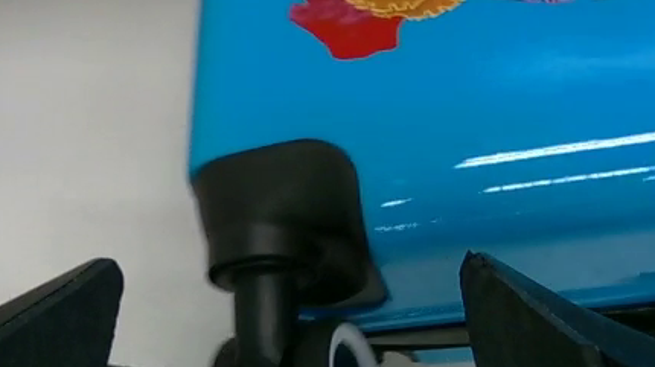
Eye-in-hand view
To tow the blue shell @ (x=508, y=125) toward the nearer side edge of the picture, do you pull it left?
no
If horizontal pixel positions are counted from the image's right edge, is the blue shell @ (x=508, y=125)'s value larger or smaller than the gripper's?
smaller
